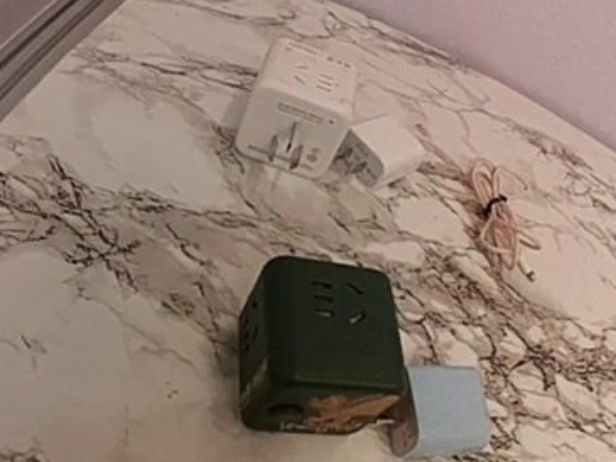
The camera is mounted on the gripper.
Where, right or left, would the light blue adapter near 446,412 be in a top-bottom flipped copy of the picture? Right
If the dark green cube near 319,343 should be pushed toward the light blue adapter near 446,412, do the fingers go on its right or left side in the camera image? Left
